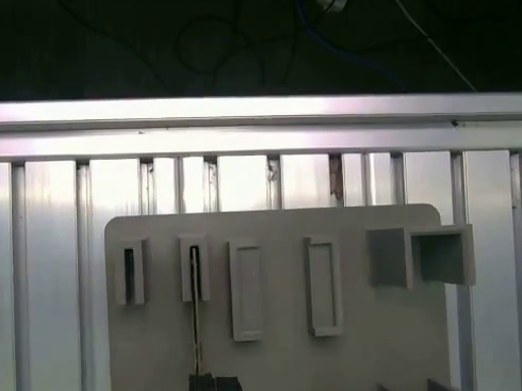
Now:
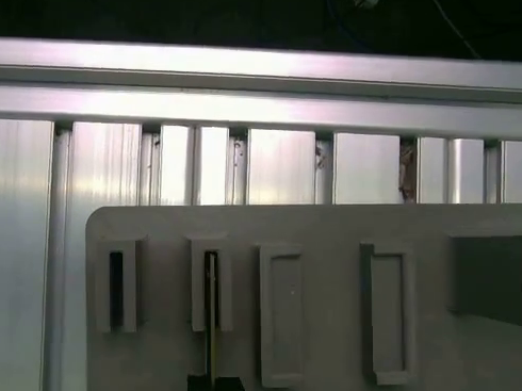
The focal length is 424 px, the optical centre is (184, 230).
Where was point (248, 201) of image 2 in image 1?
[220, 208]
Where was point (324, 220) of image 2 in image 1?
[274, 221]
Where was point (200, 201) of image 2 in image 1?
[186, 210]
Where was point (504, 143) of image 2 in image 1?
[405, 154]
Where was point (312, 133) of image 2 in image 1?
[264, 156]
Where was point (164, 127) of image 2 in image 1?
[156, 159]
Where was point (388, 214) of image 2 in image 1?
[319, 215]
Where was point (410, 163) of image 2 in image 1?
[338, 173]
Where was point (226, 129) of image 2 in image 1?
[201, 157]
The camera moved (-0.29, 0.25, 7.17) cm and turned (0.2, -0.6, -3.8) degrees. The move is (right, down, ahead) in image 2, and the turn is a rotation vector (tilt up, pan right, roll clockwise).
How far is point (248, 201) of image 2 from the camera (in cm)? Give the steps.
In image 1: (220, 208)
Lens distortion: small
Without the rotation = (220, 208) rotated by (-0.2, 0.6, 3.8) degrees = (226, 212)
Shift in x = 226 - 248 = -22 px
Pixels from centre = 226 - 184 = 42 px
Depth = (focal length · move right - pixels from centre · move ahead) / shift = (424 · (-0.29) - 42 · 7.17) / (-22) = (-122.96 - 301.14) / (-22) = -424.1 / (-22) = 19.3 cm
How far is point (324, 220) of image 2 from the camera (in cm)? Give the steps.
In image 1: (274, 221)
Lens distortion: small
Without the rotation = (274, 221) rotated by (-0.2, 0.6, 3.8) degrees = (279, 229)
Shift in x = 279 - 324 = -45 px
Pixels from centre = 279 - 184 = 95 px
Depth = (focal length · move right - pixels from centre · move ahead) / shift = (424 · (-0.29) - 95 · 7.17) / (-45) = (-122.96 - 681.15) / (-45) = -804.11 / (-45) = 17.9 cm
